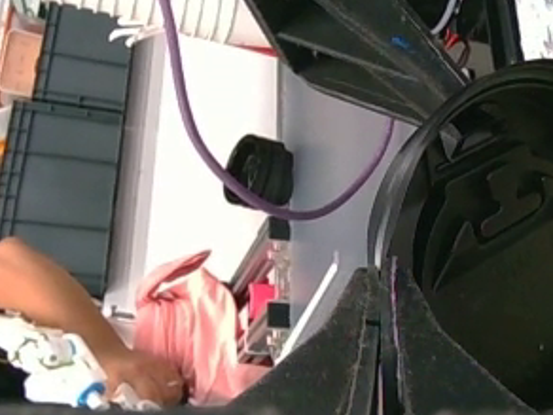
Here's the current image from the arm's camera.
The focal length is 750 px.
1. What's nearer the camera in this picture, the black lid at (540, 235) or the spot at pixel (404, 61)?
black lid at (540, 235)
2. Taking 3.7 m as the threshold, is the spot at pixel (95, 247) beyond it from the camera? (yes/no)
No
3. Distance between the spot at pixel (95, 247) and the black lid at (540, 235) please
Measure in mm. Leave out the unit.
2339
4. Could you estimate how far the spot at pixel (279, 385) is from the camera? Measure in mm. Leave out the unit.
89
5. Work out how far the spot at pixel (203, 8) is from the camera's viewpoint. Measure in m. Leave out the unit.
0.826
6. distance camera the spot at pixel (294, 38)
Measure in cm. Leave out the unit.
21.2
